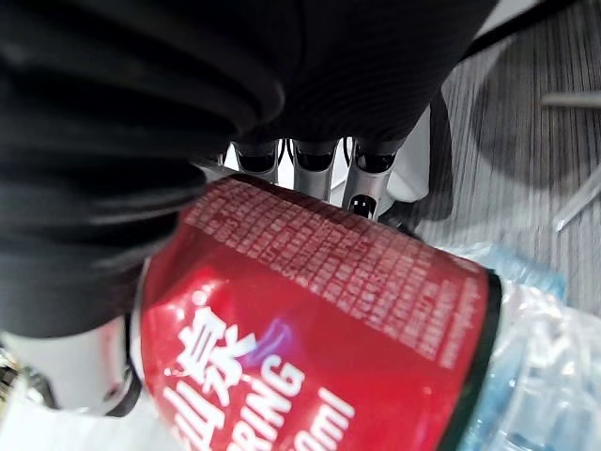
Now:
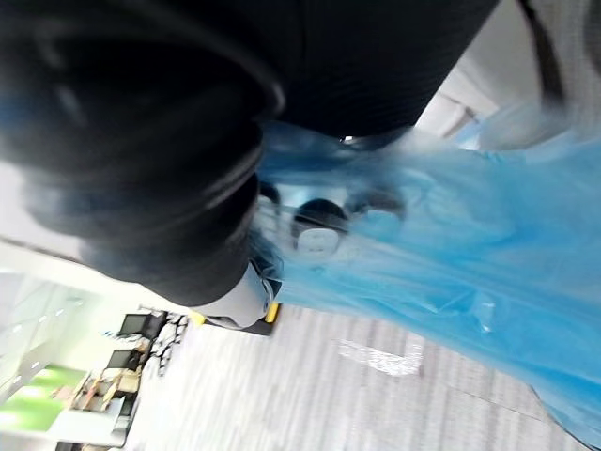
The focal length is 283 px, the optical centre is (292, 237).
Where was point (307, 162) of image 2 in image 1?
moved
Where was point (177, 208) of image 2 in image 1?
on the gripper
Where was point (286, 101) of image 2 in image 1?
on the gripper
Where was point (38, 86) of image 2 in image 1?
on the gripper
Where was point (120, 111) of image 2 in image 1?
on the gripper
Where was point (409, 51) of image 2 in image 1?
on the gripper
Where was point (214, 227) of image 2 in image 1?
on the gripper
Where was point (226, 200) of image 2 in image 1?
on the gripper
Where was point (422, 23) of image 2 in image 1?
on the gripper
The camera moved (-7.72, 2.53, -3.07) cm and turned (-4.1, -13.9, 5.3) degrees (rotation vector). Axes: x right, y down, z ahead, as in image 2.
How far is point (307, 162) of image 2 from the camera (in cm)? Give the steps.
In image 1: it moved, so can't triangulate
Depth by eye ≈ 10.6 cm
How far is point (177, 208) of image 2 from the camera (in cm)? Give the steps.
In image 1: it moves with the camera, so can't triangulate
Depth by eye ≈ 6.2 cm
